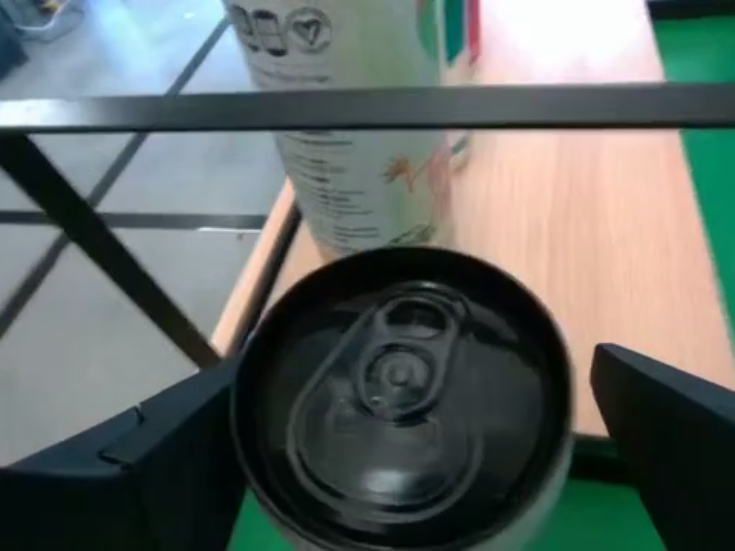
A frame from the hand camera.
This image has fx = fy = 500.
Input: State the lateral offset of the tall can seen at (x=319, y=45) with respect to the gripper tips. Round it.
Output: Best guess: 3 centimeters to the left.
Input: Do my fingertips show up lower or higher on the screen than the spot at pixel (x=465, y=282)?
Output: In the photo, the fingertips appear lower than the spot at pixel (x=465, y=282).
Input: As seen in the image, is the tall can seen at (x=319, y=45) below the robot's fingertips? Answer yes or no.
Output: No.
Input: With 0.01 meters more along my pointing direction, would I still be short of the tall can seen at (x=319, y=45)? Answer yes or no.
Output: Yes.
